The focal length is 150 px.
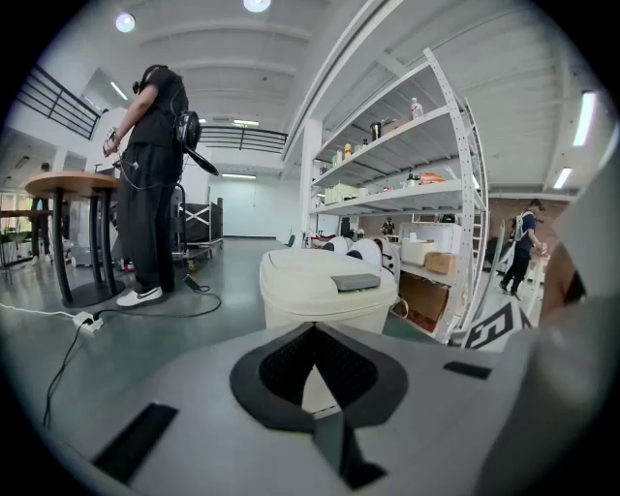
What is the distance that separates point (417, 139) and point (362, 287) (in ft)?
4.024

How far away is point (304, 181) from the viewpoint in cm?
223.9

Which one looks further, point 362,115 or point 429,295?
point 362,115

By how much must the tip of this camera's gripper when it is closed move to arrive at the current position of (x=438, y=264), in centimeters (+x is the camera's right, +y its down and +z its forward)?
(59.6, 2.5, 46.3)

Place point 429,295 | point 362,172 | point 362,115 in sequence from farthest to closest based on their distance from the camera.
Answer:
1. point 362,172
2. point 362,115
3. point 429,295

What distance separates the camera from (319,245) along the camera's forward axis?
1867 millimetres

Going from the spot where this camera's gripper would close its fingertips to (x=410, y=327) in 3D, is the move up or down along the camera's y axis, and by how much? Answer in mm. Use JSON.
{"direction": "down", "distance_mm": 362}

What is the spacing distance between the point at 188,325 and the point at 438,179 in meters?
1.556

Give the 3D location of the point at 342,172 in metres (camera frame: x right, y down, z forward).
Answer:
(0.358, -0.903, 1.608)

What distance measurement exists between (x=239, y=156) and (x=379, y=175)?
13.114 feet

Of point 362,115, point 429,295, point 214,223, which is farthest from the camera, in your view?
point 214,223

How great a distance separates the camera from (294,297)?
6.41 inches

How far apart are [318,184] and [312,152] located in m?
0.616

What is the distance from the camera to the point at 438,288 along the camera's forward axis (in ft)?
2.364

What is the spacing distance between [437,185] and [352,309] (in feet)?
2.722

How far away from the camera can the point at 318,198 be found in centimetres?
218.2

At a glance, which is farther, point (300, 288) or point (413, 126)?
point (413, 126)

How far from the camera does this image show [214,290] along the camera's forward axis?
3.122 ft

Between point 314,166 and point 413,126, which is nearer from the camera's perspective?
point 413,126

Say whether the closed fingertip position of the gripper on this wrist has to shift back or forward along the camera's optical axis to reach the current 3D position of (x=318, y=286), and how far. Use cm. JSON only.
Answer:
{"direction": "forward", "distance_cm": 6.0}

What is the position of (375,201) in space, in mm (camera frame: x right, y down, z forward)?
(476, -361, 1026)

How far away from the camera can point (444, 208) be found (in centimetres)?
99.6

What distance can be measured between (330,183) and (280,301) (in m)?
2.158

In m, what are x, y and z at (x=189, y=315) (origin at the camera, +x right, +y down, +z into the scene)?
(-0.661, 0.360, 0.612)

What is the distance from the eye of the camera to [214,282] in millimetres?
1088

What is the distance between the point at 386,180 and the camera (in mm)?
1601

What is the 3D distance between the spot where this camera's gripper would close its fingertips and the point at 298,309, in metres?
0.056
